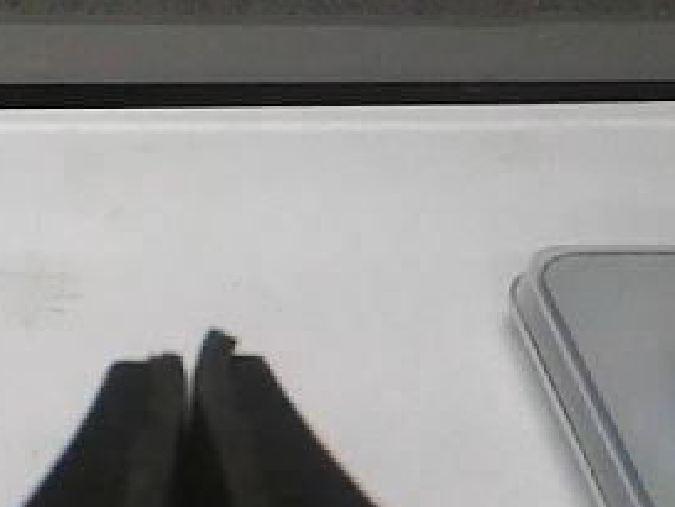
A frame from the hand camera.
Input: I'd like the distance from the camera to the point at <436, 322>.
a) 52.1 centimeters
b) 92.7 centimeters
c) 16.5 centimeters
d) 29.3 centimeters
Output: a) 52.1 centimeters
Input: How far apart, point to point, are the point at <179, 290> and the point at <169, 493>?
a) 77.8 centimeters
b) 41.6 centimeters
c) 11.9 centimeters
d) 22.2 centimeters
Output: b) 41.6 centimeters
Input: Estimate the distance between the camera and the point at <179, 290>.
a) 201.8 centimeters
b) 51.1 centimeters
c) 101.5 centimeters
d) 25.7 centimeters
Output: b) 51.1 centimeters
